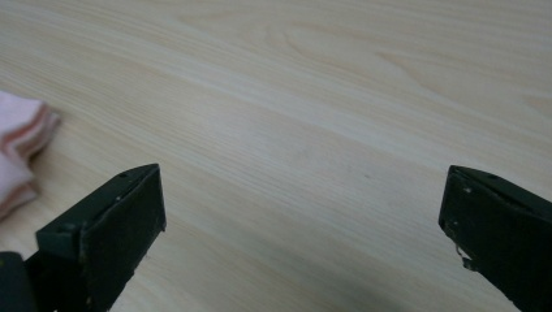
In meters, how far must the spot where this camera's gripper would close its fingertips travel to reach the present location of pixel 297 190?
0.040

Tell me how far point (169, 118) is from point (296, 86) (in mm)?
84

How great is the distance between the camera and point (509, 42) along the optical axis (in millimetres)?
181

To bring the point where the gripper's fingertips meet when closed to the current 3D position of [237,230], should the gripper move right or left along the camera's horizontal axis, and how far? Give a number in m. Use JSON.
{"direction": "left", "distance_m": 0.028}

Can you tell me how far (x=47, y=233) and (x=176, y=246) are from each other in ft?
0.318

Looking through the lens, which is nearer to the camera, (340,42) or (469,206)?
(469,206)

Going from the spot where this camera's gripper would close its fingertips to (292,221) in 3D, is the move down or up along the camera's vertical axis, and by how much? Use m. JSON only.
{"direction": "down", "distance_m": 0.027}

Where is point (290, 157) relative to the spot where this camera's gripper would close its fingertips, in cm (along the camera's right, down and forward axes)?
(0.0, -0.5, 4.7)

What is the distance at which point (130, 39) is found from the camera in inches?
8.72

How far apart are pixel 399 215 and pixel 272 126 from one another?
0.276 feet

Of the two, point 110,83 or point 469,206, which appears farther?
point 110,83

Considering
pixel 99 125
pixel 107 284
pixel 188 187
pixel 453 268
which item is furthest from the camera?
pixel 99 125

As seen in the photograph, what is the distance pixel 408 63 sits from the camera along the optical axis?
182 mm

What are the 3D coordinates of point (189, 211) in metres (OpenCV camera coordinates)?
(-0.046, 0.030, 0.151)

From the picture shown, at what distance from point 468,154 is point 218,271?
14.2 centimetres

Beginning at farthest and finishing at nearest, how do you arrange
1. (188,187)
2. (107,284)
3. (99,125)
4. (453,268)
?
(99,125) → (188,187) → (453,268) → (107,284)

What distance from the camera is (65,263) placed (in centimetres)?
5.3

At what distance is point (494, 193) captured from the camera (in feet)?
0.226

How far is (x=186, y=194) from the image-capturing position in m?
0.156

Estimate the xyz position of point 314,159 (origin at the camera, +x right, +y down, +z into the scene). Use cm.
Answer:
(2.2, 0.2, 15.7)

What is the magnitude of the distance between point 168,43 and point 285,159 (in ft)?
0.443

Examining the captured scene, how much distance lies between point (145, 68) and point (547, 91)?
10.08 inches

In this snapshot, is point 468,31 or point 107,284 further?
point 468,31

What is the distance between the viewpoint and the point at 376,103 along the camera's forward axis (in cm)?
17.0

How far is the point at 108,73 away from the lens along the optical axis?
206mm

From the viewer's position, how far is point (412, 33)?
194 mm

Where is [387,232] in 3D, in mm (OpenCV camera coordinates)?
(54, 37, 136)
